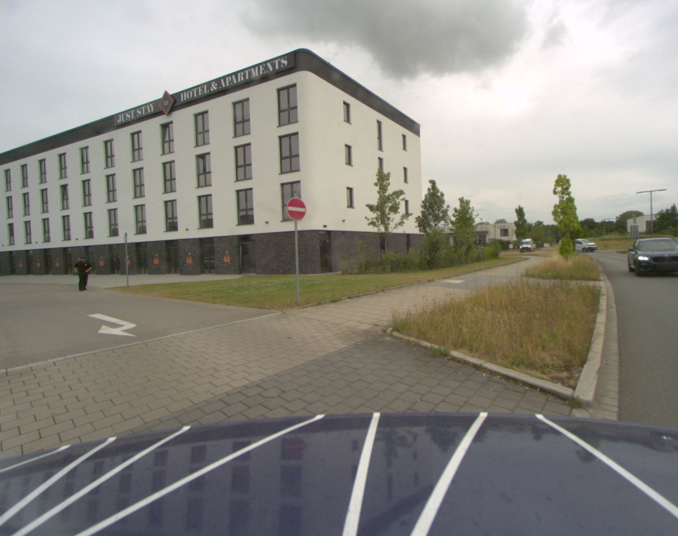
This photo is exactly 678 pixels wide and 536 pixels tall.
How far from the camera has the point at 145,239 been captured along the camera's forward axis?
97.0 ft

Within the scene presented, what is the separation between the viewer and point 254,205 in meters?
22.9

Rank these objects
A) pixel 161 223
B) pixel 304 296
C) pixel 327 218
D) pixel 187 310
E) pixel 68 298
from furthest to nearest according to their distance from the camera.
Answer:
1. pixel 161 223
2. pixel 327 218
3. pixel 68 298
4. pixel 304 296
5. pixel 187 310

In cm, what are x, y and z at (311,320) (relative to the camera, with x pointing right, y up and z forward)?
(-55, -115, 714)

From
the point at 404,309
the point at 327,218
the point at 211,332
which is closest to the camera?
the point at 211,332

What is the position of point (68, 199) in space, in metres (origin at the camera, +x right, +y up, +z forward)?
(-27.14, 7.08, 35.69)

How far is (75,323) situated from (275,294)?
5.25 metres

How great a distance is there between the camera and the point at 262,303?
9.99m

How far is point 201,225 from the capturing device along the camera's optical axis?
26.3 meters

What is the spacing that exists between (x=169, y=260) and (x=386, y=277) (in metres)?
18.8

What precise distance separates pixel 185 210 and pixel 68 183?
58.8 feet

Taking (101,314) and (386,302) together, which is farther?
(101,314)

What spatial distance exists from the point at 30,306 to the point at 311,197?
1368 centimetres

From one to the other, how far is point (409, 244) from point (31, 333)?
1048 inches

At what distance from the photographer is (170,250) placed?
2849cm

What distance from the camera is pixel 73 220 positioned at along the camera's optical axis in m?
35.4

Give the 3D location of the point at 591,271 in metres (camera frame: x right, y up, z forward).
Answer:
(11.72, -0.20, 13.32)

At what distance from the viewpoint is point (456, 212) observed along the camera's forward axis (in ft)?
97.8

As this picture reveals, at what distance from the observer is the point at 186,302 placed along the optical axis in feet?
39.1

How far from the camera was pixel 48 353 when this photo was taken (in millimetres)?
6040

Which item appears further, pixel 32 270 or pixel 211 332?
pixel 32 270

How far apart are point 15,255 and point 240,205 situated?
36235 mm

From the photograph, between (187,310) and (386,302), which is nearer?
(386,302)
